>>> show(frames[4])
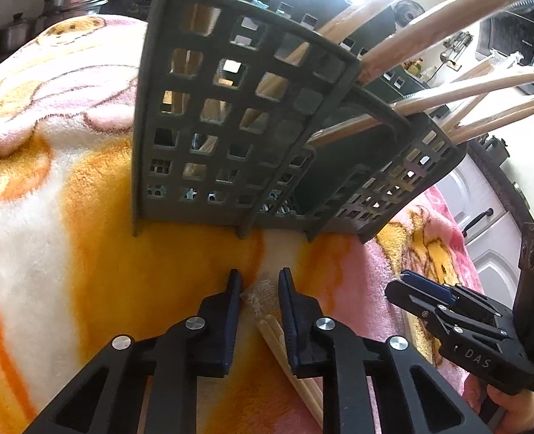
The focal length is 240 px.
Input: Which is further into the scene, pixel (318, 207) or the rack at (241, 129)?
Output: pixel (318, 207)
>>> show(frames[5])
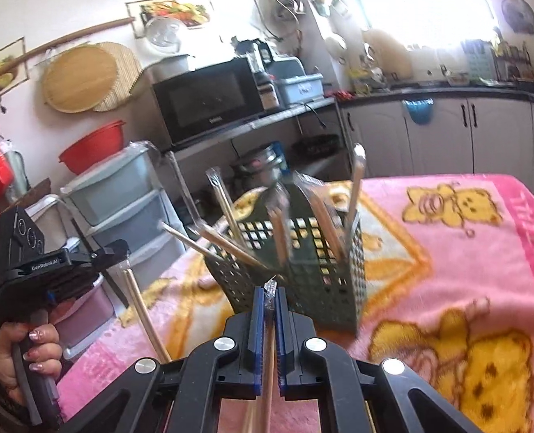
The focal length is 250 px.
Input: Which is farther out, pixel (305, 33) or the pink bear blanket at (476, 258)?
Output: pixel (305, 33)
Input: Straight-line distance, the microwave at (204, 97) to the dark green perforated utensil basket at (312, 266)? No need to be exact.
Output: 83 centimeters
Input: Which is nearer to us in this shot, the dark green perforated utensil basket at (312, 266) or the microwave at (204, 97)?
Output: the dark green perforated utensil basket
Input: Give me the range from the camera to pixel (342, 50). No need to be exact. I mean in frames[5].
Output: 157 centimeters
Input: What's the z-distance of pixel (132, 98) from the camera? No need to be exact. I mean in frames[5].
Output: 97 centimeters
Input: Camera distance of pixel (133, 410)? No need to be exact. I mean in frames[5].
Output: 5 centimeters
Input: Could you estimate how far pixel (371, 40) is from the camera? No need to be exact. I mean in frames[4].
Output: 12 centimeters
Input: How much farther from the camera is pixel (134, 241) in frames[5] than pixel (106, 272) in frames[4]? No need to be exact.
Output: 72 centimeters
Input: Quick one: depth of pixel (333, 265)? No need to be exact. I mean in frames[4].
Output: 15 centimeters
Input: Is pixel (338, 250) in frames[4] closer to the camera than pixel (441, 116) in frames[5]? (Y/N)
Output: Y
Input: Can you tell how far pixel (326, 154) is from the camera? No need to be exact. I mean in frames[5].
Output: 152 centimeters
